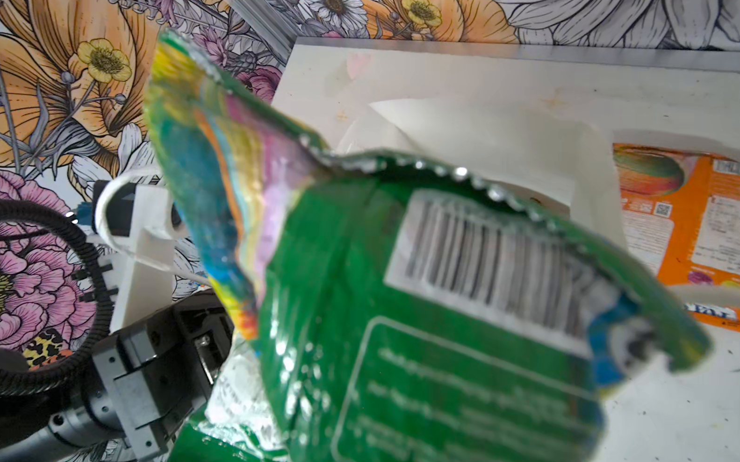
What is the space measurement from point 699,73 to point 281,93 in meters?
0.63

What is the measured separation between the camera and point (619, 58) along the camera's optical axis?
1.241ft

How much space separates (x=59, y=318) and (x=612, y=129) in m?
0.87

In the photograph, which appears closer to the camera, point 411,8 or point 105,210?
point 105,210

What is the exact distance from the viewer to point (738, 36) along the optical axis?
1.047 ft

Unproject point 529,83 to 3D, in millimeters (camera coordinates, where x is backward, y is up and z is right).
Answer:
(-413, 180, 209)

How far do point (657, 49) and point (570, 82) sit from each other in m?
0.09

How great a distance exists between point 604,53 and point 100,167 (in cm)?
75.8

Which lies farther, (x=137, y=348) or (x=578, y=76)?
(x=578, y=76)

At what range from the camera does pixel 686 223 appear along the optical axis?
28.4 cm

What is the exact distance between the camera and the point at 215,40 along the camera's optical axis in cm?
60.5

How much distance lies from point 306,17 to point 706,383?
75.4 cm

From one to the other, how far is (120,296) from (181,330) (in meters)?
0.04

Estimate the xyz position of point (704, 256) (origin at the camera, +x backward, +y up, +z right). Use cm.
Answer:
(-27.7, -2.0, 29.6)

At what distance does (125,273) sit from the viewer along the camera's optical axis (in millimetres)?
186

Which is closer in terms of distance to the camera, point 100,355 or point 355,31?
point 100,355

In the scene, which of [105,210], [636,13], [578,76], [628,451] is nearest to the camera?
[105,210]

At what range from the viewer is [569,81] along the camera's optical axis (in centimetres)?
38.9

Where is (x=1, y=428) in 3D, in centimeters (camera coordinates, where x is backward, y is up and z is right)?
(-16.1, -9.5, -19.1)

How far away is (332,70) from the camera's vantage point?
59.9 centimetres

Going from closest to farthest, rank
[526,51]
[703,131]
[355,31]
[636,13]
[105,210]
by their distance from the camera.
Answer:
[105,210] → [703,131] → [636,13] → [526,51] → [355,31]

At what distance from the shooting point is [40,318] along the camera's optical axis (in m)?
0.52

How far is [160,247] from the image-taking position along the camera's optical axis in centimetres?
19.9
